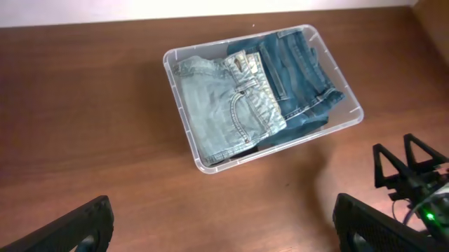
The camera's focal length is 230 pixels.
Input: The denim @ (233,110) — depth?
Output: 47.4 centimeters
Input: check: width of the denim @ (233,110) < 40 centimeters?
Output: Yes
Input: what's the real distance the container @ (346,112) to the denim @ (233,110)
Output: 26.9 centimeters
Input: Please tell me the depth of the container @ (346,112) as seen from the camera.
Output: 52.4 centimeters
